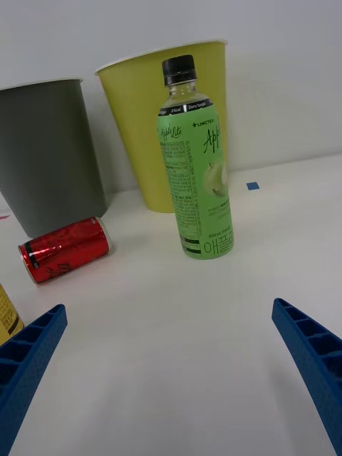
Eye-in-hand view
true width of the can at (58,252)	5.4 cm
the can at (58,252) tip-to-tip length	10.2 cm
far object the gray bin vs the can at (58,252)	The gray bin
